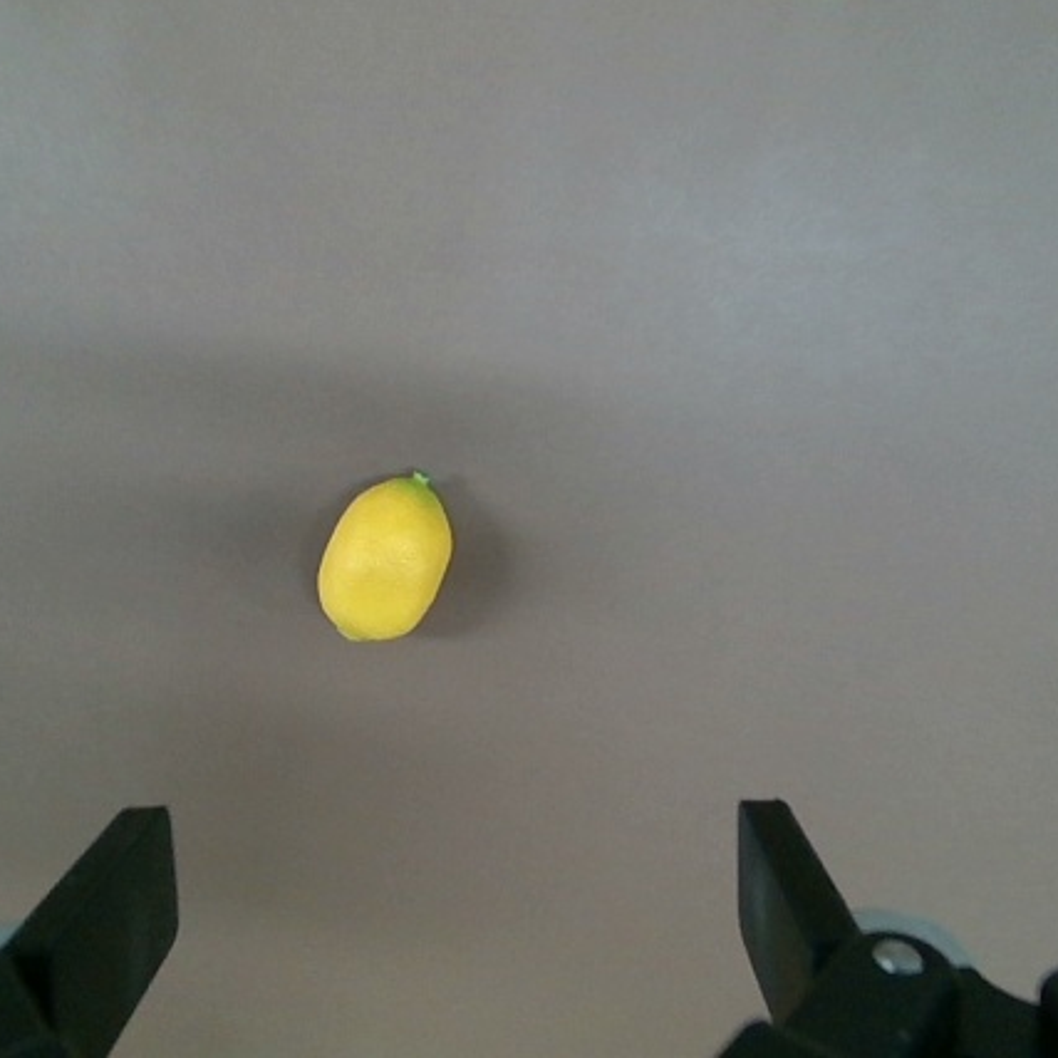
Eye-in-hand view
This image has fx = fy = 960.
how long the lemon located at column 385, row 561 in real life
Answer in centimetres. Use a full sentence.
The longest side of the lemon located at column 385, row 561 is approximately 9.1 cm.
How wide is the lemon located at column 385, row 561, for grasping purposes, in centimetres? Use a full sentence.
The real width of the lemon located at column 385, row 561 is roughly 5.9 cm.
